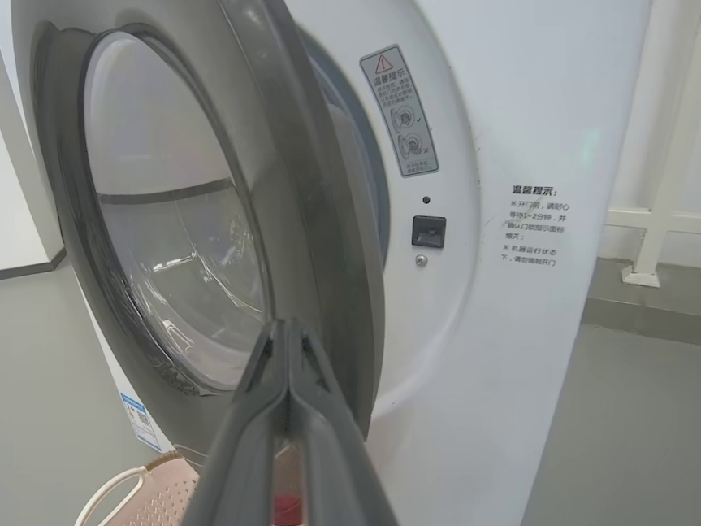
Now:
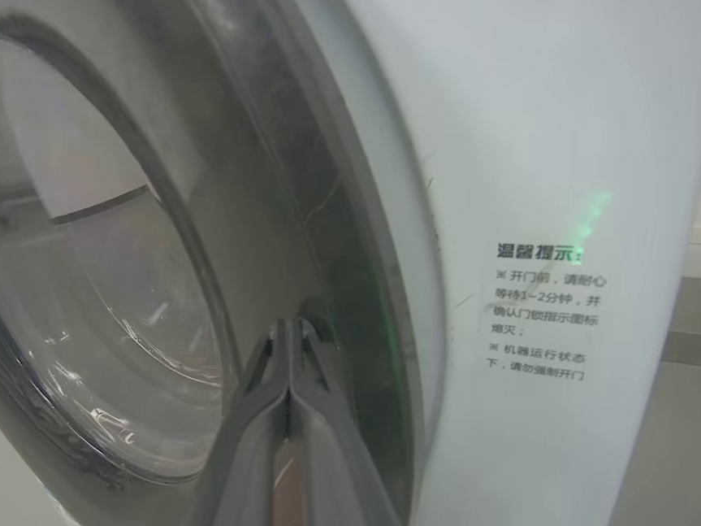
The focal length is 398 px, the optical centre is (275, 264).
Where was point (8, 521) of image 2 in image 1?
[97, 412]
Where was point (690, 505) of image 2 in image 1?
[669, 435]
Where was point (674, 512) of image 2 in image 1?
[654, 438]
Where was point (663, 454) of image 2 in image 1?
[652, 396]
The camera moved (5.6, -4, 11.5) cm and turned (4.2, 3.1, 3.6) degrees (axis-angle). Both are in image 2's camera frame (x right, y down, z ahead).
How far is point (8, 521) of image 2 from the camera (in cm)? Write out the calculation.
In image 1: (97, 412)
Lens distortion: too large to triangulate
Depth ≈ 59.9 cm
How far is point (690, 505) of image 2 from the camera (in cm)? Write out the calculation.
In image 1: (669, 435)
Lens distortion: too large to triangulate
Depth ≈ 46.0 cm
